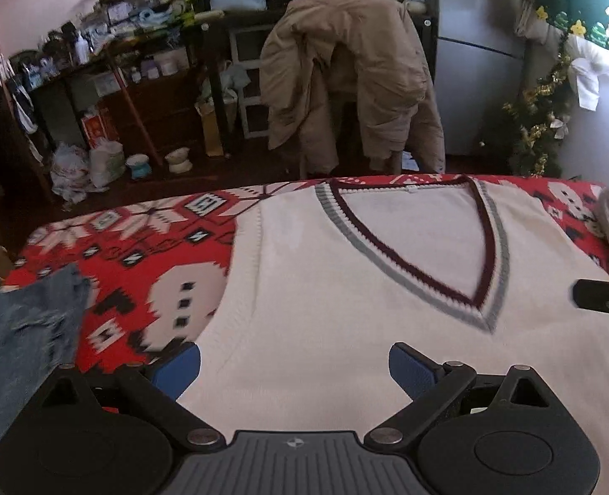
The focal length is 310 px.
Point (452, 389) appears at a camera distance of 7cm.
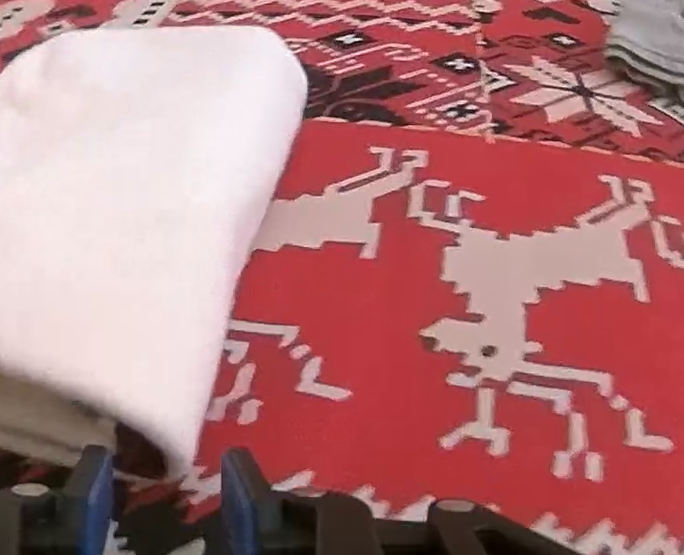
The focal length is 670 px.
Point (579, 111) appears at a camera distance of 35cm.
